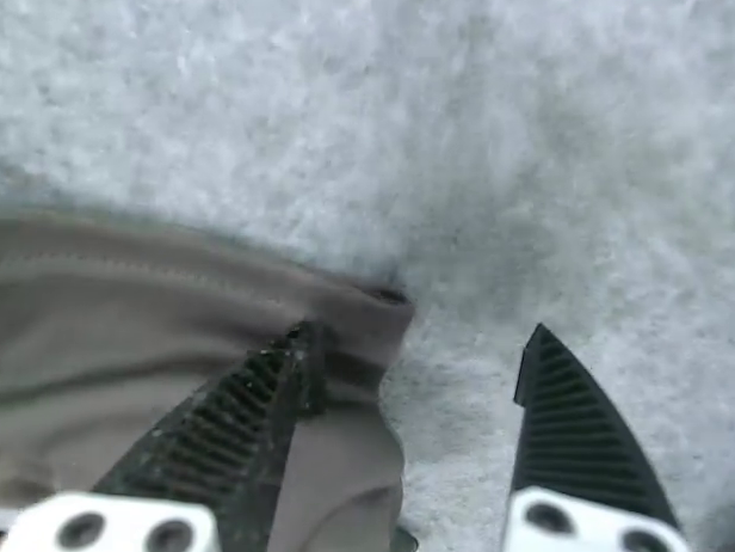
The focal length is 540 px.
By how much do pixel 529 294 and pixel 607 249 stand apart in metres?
0.02

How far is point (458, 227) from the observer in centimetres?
10.9

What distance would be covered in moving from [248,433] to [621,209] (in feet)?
0.26

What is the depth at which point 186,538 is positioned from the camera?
0.238 ft

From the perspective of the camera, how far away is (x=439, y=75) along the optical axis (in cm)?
8.9

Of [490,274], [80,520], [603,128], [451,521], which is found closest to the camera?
[80,520]

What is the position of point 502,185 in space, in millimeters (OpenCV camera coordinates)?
(25, -17, 102)

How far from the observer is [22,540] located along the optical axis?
7.0cm

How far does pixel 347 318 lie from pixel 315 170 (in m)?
0.04

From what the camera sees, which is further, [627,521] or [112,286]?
[112,286]

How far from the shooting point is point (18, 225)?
115mm

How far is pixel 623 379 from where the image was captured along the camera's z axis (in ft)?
0.45

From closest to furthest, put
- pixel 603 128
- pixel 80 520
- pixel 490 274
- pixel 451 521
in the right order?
pixel 80 520
pixel 603 128
pixel 490 274
pixel 451 521

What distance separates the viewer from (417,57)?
0.288 feet

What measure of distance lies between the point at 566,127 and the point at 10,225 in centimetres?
11.4

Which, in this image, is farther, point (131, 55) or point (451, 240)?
point (451, 240)

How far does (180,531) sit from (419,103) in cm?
7.5

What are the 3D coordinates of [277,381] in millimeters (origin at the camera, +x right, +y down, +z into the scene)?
(-18, 21, 109)

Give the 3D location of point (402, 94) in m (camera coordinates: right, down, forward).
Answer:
(0.006, -0.031, 0.092)

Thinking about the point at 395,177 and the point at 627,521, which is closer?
the point at 627,521

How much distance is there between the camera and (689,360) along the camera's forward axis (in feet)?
0.43

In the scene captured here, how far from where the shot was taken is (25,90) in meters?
0.09
